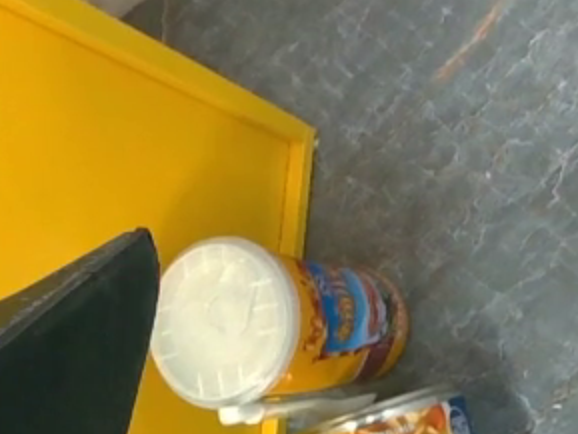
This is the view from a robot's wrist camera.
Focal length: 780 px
The orange can at 229,321 lies at roughly thirty-one centimetres from the camera.
Looking through the camera, point 21,127 is about twenty-eight centimetres away.
The distance between the camera and point 187,21 comes out to fifty-three centimetres.
The distance from the camera to point 457,365 is forty-one centimetres.
